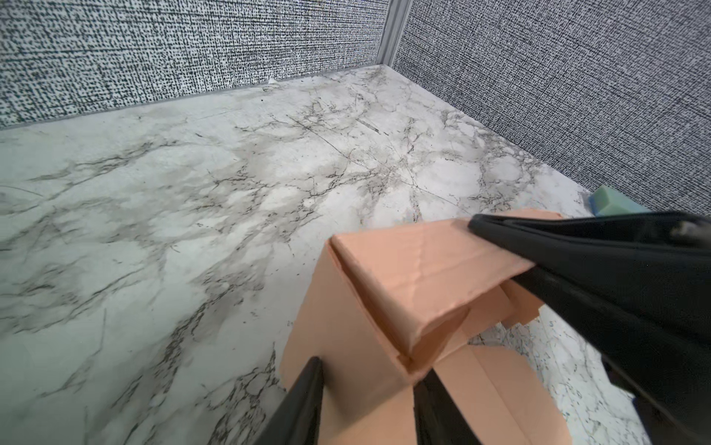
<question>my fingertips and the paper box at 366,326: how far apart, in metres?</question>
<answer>0.038 metres</answer>
